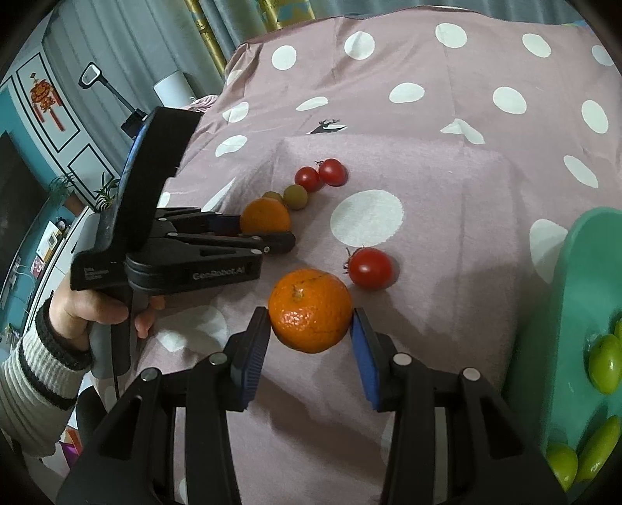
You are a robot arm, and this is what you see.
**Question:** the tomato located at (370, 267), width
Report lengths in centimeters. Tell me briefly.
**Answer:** The estimated width of the tomato located at (370, 267) is 3.3 cm.

